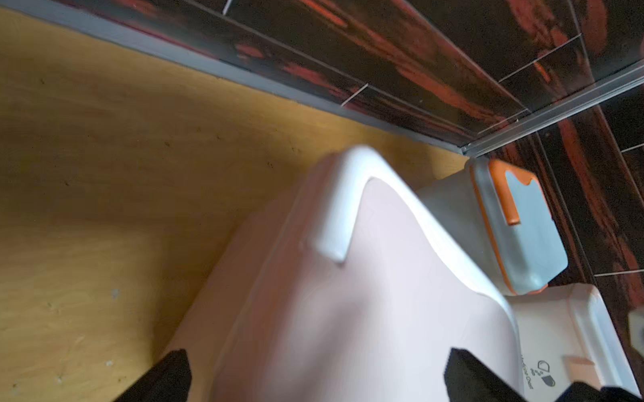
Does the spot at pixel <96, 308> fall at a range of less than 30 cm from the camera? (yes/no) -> Yes.
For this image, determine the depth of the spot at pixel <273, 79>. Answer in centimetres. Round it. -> 36
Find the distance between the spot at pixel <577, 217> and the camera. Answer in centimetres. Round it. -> 63
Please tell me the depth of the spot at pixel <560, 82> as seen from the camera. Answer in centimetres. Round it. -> 52
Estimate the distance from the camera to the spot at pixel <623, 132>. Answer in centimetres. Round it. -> 59
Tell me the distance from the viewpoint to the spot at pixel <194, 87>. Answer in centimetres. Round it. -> 27
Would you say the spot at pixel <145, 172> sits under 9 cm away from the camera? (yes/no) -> No.
